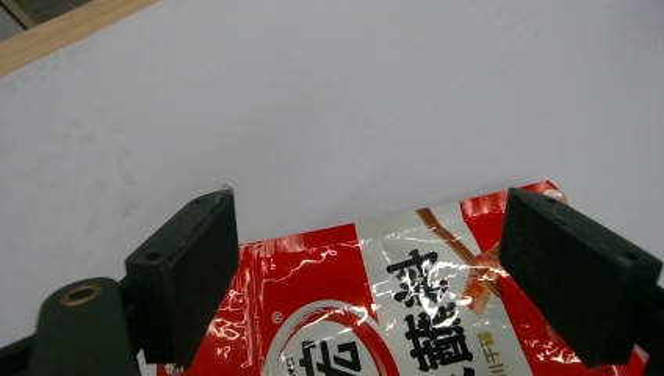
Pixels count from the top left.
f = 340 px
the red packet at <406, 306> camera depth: 17 cm.
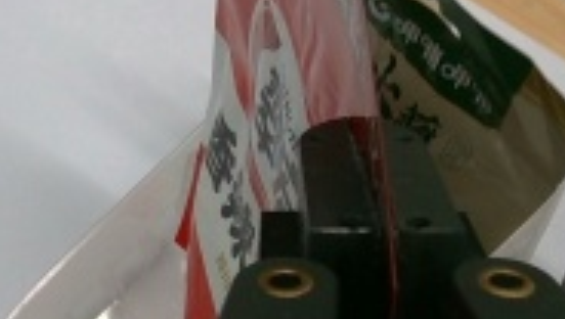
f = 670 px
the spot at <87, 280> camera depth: 29 cm.
